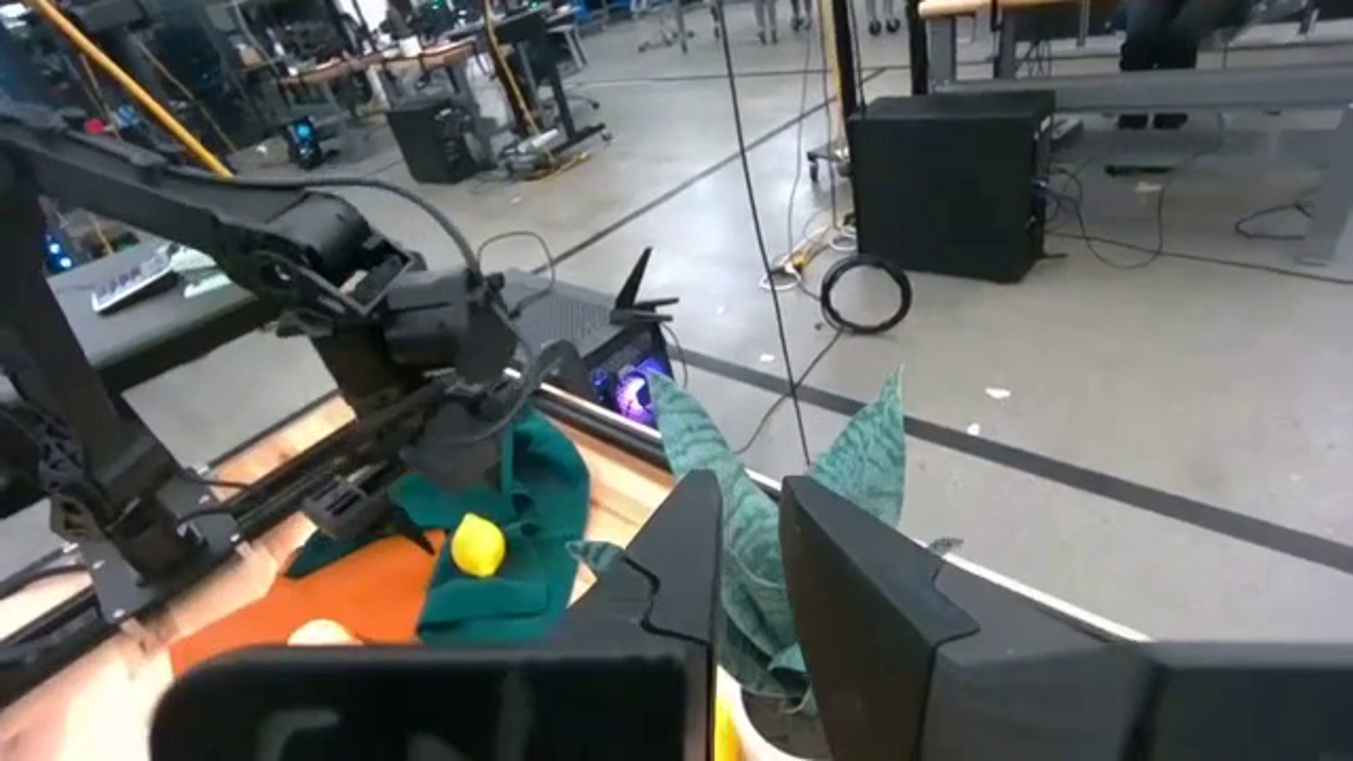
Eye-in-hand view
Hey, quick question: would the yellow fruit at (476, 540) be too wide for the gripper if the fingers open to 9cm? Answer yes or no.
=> No
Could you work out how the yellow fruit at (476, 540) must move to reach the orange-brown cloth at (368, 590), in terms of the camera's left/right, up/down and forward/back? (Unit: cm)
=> left 9.6; down 4.7; forward 1.1
